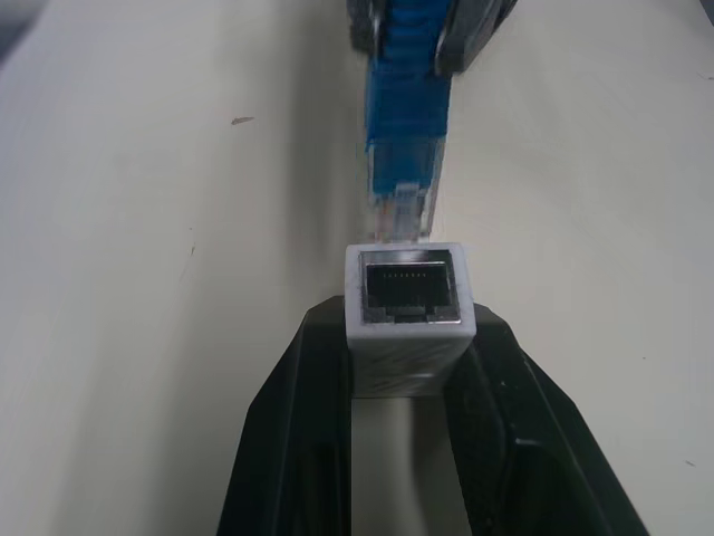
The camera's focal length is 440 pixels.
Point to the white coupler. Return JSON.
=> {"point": [406, 302]}
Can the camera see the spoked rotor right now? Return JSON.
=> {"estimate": false}
